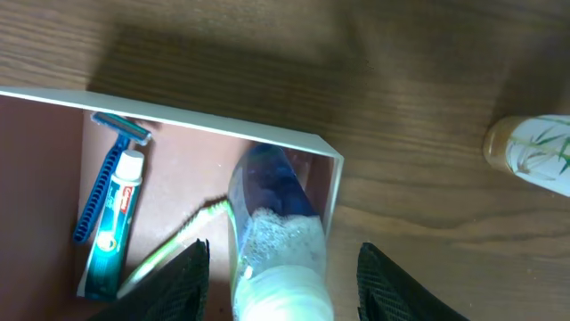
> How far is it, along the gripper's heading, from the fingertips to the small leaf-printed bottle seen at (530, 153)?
10.4 cm
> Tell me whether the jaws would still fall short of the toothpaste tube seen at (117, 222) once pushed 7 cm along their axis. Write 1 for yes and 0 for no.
1
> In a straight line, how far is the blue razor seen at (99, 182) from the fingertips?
19.2 cm
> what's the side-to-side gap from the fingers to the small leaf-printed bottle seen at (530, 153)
16.4 cm to the right
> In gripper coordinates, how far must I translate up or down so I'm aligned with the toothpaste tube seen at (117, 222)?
6.3 cm down
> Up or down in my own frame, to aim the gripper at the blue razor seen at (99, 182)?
down
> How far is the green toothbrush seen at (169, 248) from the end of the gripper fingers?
18.0 cm
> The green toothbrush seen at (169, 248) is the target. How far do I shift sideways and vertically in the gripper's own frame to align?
9.6 cm to the left, 9.8 cm down
